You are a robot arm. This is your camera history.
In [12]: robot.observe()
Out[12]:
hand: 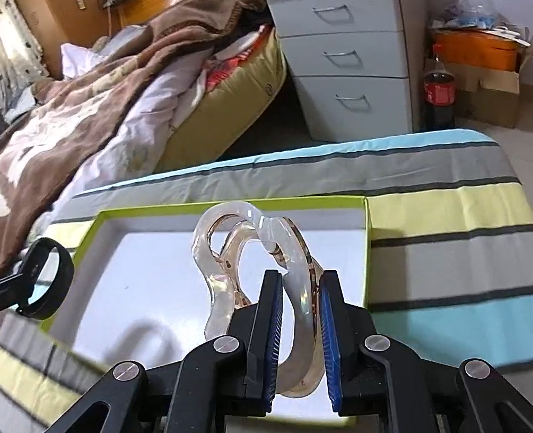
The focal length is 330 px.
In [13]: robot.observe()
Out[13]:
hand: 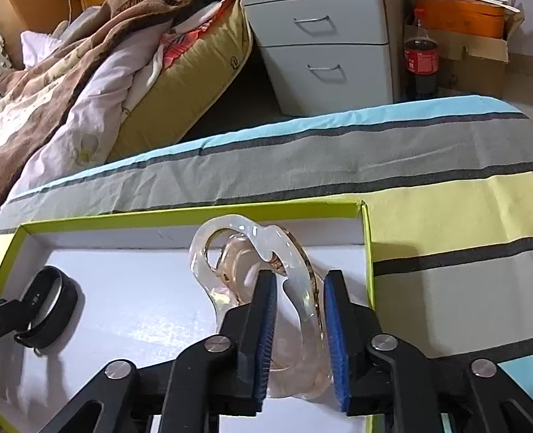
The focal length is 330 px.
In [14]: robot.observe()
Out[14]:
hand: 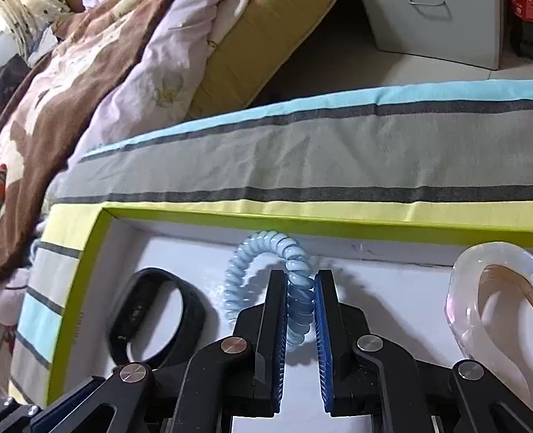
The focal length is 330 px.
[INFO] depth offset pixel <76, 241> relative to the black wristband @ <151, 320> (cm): 8.1
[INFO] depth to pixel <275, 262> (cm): 15.2
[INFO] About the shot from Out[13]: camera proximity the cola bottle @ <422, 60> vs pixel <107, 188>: pixel <107, 188>
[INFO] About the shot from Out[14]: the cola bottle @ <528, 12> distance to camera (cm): 48.5
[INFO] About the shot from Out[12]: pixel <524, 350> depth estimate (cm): 13.9
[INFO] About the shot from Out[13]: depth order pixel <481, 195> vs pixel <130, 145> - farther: pixel <130, 145>
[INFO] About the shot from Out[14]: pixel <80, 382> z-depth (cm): 17.1
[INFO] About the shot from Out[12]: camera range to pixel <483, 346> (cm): 15.3
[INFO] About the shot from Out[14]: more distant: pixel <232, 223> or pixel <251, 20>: pixel <251, 20>
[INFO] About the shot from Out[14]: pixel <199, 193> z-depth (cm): 19.9
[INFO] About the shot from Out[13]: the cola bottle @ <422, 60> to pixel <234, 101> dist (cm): 68.9
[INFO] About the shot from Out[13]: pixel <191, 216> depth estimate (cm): 16.9
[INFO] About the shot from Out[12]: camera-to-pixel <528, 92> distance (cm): 89.2
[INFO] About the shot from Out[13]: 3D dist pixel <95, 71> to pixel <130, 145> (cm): 20.0
